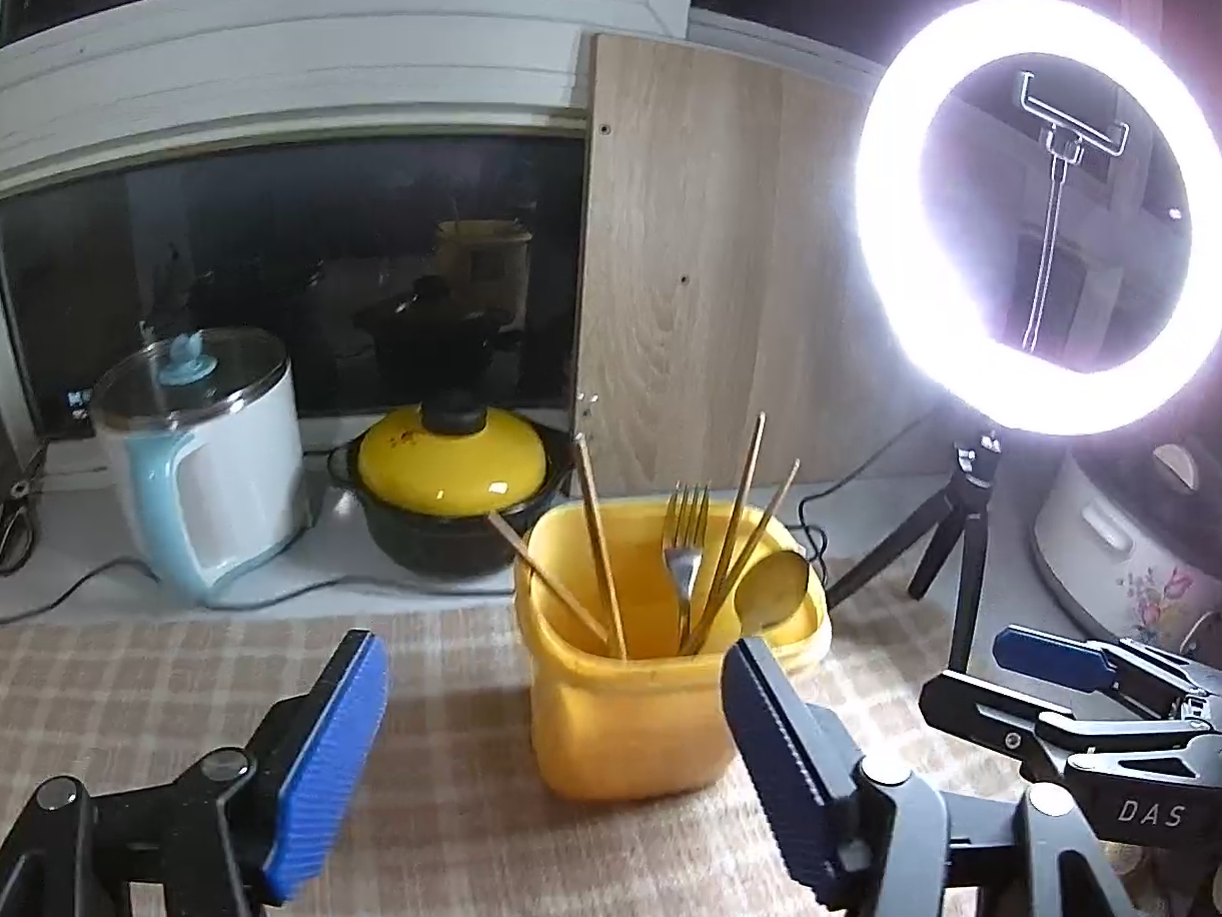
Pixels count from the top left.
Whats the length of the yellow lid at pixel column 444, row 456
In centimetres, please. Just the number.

14.1

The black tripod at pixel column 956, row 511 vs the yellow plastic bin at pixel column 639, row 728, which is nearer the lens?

yellow plastic bin

